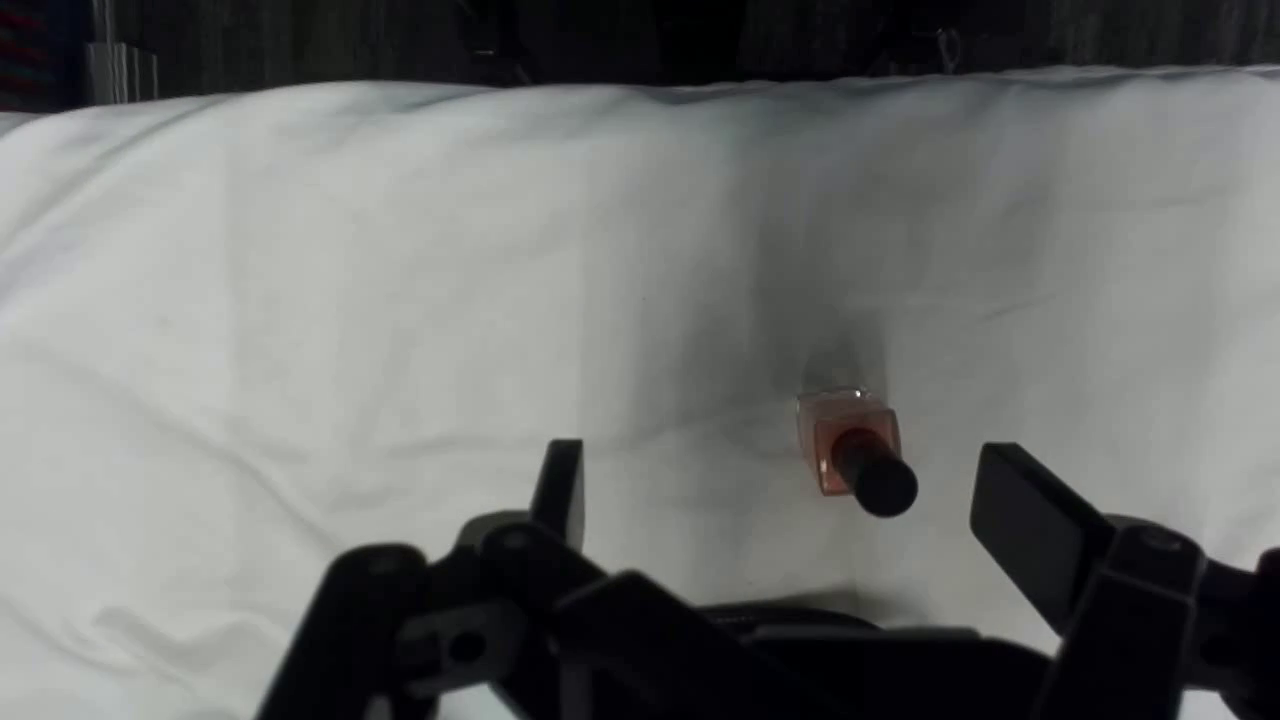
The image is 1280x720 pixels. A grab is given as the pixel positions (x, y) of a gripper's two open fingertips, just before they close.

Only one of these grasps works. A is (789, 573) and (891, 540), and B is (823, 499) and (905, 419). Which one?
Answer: B

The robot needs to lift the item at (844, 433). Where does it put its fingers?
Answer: [[812, 496], [911, 416]]

